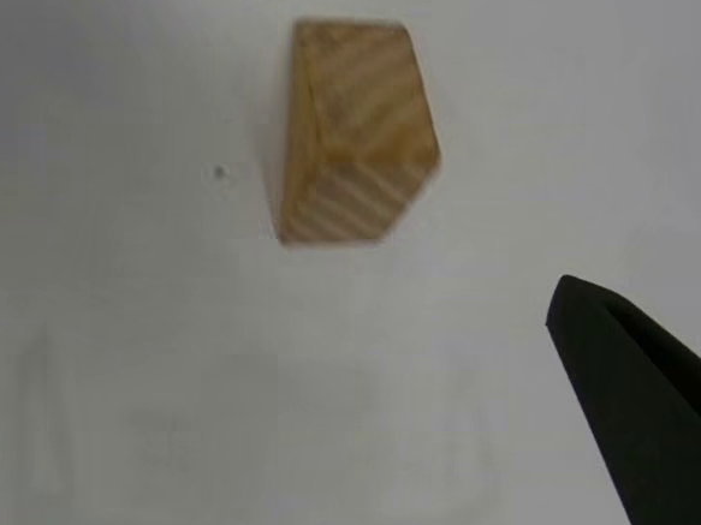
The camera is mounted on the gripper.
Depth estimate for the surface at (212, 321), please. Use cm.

The depth of the surface at (212, 321) is 18.4 centimetres.

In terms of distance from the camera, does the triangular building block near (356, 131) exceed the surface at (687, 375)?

Yes.

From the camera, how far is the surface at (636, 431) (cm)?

From where the picture was taken, the surface at (636, 431) is about 10.8 centimetres away.

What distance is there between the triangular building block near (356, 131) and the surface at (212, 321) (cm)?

The 3D distance between the triangular building block near (356, 131) and the surface at (212, 321) comes to 5.6 centimetres.

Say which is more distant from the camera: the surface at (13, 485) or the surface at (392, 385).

Comparing the surface at (392, 385) and the surface at (13, 485), the more distant object is the surface at (392, 385).

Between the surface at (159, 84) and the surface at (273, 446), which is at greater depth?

Between the surface at (159, 84) and the surface at (273, 446), the object deeper in the scene is the surface at (273, 446).

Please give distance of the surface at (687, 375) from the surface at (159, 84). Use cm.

In the real scene, the surface at (687, 375) and the surface at (159, 84) are separated by 11.3 centimetres, point to point.

